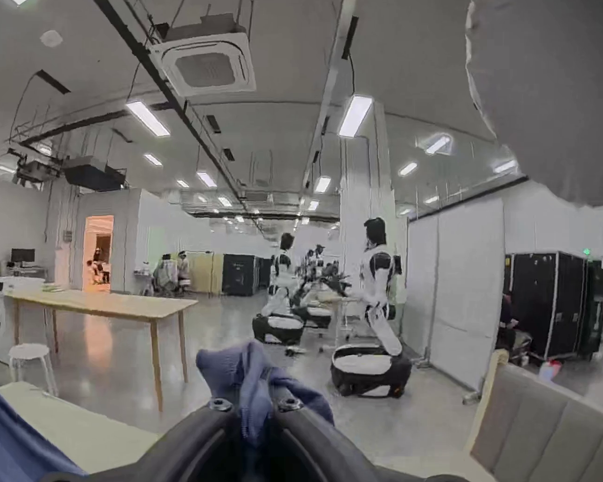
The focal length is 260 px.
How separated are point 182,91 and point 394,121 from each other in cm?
549.7

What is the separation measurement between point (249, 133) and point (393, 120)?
4138 millimetres

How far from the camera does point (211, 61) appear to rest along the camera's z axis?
240.0 cm

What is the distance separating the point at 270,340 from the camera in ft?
11.129

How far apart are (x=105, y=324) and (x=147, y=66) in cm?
416.4

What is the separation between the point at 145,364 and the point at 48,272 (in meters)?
5.925

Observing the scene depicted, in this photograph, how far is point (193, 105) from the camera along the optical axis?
594.5 centimetres

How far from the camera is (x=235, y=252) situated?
813.4cm

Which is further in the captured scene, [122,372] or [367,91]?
[367,91]

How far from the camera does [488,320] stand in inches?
77.06

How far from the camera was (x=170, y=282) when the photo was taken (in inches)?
227.07

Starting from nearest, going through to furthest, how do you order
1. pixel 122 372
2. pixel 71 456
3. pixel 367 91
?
pixel 71 456, pixel 122 372, pixel 367 91

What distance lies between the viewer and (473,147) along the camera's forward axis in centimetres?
671.9

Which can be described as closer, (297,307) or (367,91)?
(297,307)

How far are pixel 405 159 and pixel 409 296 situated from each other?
5934 millimetres

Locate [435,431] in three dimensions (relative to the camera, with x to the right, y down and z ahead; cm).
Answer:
(102.4, 128.0, 140.3)

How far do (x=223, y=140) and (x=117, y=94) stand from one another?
373.1cm

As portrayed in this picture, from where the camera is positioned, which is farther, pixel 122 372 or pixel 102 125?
pixel 102 125

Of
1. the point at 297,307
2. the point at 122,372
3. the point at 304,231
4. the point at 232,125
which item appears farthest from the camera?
the point at 304,231

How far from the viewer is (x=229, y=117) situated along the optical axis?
21.884 ft

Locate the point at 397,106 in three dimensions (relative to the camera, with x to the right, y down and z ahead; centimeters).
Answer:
(246.9, -336.6, 594.0)

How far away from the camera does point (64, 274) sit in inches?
213.21

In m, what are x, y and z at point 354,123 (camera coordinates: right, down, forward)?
(0.901, -1.900, 4.018)
